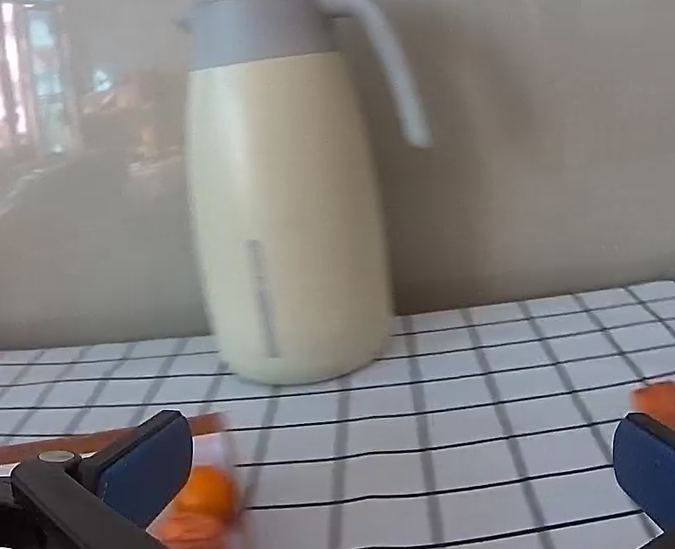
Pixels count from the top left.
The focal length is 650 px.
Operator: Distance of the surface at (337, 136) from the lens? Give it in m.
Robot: 0.421
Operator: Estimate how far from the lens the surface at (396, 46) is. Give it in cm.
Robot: 40.3
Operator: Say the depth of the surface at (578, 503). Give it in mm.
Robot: 286
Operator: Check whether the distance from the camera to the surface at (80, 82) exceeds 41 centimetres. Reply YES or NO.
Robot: YES.
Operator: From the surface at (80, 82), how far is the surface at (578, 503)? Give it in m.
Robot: 0.517
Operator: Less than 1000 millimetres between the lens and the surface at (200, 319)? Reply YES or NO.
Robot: YES.
